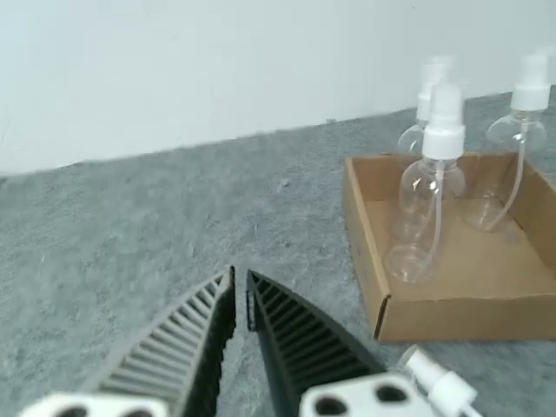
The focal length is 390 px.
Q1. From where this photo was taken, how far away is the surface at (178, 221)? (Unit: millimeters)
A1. ~427mm

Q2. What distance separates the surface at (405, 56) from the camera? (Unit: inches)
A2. ~22.1in

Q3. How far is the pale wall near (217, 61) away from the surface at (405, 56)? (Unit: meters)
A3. ~0.266m

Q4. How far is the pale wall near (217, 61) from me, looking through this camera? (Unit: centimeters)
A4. ~52.7cm

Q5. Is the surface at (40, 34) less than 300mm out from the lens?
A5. no

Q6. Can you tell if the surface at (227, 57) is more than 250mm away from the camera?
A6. yes

